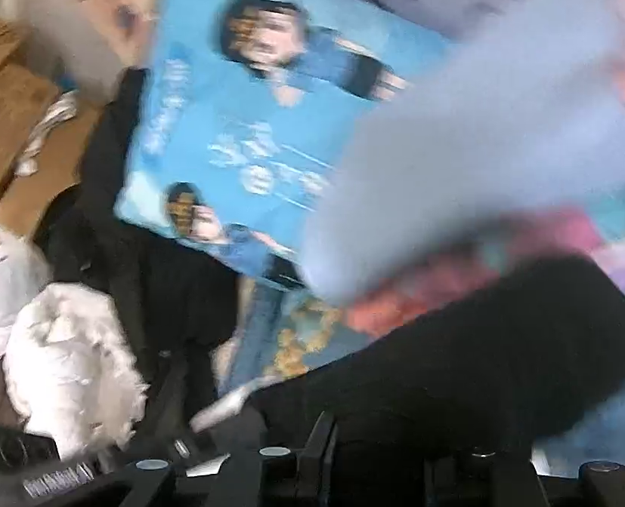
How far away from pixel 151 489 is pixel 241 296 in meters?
0.775

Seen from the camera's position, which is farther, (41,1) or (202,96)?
(41,1)

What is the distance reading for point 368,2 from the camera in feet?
2.122

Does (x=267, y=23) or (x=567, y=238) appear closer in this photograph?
(x=567, y=238)

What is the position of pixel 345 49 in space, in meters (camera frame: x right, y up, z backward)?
(0.032, 0.221, -0.578)

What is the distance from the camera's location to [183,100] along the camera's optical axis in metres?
0.665

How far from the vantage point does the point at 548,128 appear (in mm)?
238

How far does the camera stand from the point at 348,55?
578mm

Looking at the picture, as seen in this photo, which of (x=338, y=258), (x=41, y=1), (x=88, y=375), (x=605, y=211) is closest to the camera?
(x=605, y=211)

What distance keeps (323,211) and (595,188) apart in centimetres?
23.3

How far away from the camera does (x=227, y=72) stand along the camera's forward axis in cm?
61.6

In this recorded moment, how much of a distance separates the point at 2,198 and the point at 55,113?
0.751 feet

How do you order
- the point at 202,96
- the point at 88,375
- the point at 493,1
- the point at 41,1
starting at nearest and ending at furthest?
the point at 493,1 < the point at 202,96 < the point at 88,375 < the point at 41,1

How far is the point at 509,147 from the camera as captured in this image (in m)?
0.260

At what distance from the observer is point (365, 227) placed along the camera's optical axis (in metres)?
0.372

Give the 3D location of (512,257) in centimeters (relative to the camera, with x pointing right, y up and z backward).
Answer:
(11.0, -0.1, -29.7)

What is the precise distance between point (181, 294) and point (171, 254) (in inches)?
2.45

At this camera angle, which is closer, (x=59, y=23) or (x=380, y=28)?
(x=380, y=28)

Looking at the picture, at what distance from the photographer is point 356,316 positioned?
0.470m

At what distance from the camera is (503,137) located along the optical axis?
0.270 meters

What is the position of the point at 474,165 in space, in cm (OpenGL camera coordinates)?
(8.4, 4.7, -28.5)

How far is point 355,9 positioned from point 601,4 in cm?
37.2

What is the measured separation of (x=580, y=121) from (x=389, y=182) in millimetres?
159
